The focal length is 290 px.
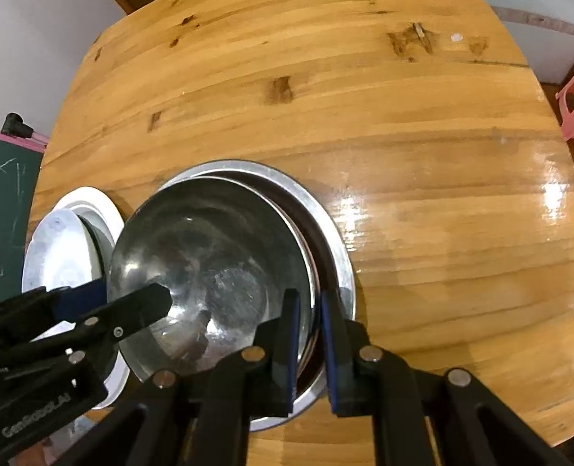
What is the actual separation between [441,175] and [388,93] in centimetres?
7.8

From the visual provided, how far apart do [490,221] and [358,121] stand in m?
0.118

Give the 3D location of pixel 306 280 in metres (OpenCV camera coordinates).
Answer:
(0.008, 0.019, 0.113)

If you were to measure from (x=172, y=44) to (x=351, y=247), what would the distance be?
338 mm

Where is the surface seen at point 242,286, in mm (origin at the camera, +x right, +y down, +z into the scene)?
(-22, 26, 138)

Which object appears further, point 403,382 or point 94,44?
point 94,44

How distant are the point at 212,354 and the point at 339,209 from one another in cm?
11.9

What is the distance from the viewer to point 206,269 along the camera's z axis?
14.3cm

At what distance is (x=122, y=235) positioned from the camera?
14.3cm

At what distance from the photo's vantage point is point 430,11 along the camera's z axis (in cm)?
20.3

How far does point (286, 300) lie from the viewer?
0.106 m

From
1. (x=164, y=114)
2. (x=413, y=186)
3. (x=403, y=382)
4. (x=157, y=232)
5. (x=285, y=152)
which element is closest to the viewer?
(x=403, y=382)

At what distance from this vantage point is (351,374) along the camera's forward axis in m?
0.073

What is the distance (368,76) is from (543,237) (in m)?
0.184

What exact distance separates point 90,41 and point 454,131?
4.817 ft

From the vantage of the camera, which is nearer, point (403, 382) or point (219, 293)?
point (403, 382)

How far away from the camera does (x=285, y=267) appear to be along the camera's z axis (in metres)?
0.121

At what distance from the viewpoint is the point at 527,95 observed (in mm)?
160

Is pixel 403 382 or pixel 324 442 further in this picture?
pixel 324 442

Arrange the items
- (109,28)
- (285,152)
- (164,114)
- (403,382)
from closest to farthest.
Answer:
(403,382) < (285,152) < (164,114) < (109,28)

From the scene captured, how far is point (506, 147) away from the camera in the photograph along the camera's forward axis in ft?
0.526

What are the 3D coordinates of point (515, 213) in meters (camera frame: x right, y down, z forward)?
(0.153, -0.012, 0.151)

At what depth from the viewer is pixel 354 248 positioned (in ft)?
0.589
